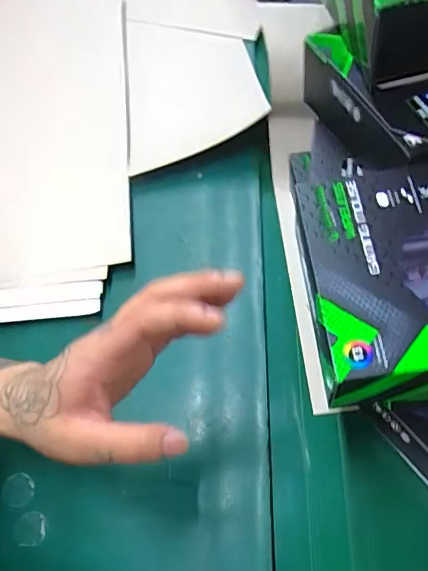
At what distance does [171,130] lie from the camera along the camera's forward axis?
1.02m

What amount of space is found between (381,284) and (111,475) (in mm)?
283

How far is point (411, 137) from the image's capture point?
345mm

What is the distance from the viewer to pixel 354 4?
0.40m

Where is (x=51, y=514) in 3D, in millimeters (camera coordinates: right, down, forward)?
(-144, 205, 373)

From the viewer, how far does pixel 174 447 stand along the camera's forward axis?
0.23 meters

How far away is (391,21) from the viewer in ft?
1.15

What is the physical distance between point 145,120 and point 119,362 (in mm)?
870

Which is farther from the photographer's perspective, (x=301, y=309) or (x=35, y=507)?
(x=301, y=309)

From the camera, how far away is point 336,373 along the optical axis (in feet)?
0.84

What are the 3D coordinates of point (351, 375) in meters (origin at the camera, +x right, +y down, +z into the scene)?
(0.084, 0.056, 0.256)

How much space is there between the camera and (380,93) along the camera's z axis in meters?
0.38

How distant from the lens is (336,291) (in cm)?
28.8

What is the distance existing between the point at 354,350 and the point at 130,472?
0.789ft

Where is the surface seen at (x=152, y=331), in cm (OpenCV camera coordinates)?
(-3.1, 2.7, 23.7)

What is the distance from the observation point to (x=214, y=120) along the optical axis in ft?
3.08

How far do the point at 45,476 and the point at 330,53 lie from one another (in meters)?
0.43

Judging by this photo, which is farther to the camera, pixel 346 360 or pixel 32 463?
pixel 32 463

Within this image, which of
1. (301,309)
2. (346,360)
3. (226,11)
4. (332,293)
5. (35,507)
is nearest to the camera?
(346,360)

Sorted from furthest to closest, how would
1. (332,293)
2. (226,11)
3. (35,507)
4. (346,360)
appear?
(226,11) > (35,507) > (332,293) > (346,360)

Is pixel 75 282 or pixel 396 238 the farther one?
pixel 75 282

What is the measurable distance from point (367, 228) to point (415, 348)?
0.305ft

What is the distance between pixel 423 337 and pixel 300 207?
0.423 ft
